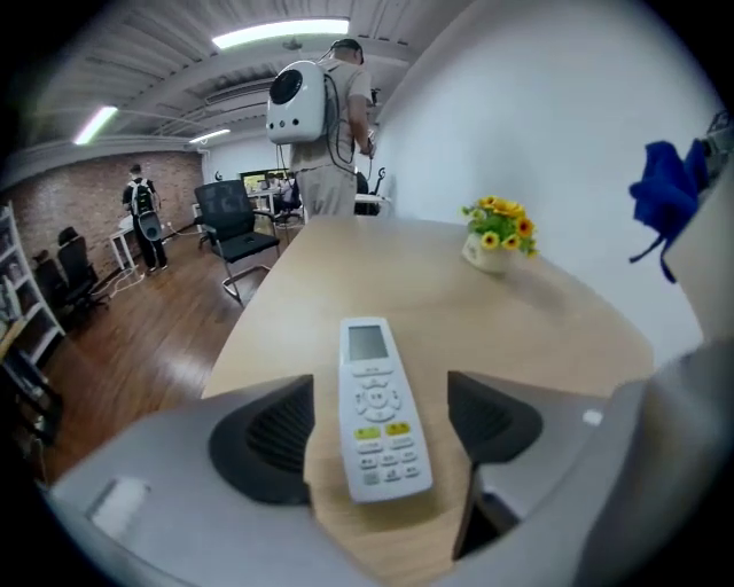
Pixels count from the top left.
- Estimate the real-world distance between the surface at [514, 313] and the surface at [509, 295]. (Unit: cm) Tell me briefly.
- Looks like 6.3 centimeters.
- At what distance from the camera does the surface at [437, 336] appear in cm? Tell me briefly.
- Its depth is about 19.8 centimeters.
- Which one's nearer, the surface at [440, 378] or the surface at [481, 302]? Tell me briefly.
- The surface at [440, 378], it seems.
